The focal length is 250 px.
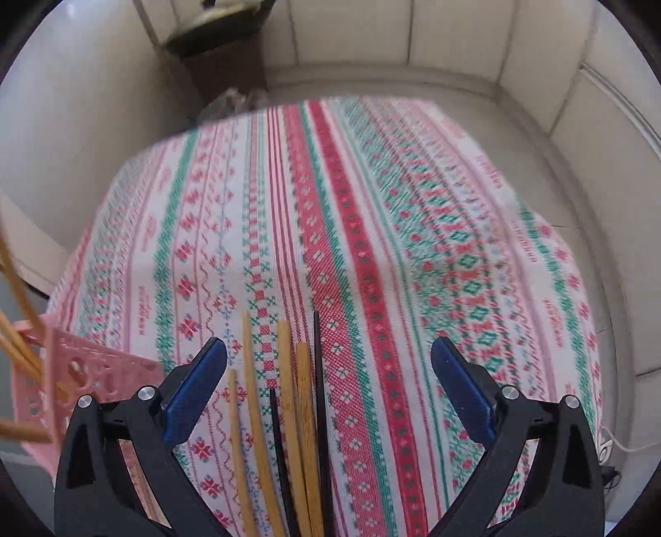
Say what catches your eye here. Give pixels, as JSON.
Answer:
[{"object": "pink lattice basket", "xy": [74, 379]}]

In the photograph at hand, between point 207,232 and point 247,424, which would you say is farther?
point 207,232

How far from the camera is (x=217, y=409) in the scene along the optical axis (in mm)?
121

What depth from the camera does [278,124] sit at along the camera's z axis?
218 millimetres

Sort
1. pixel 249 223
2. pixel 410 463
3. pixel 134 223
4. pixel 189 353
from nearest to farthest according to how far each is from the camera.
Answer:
pixel 410 463, pixel 189 353, pixel 249 223, pixel 134 223

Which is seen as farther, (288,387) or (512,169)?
(512,169)

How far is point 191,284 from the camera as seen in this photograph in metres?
0.152

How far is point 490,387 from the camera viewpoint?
0.067 metres

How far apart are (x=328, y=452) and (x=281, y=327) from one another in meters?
0.074

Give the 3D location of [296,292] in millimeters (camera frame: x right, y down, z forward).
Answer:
(-19, 13, 144)

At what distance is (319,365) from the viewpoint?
128mm

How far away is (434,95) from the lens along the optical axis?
2.340ft

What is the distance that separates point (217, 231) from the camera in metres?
0.165

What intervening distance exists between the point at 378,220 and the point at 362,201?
1.8 centimetres

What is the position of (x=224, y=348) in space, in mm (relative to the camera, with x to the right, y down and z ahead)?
(-48, 35, 105)

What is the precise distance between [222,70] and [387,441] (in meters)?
0.810

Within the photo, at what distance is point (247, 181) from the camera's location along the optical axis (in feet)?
0.604

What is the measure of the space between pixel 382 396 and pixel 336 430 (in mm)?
30
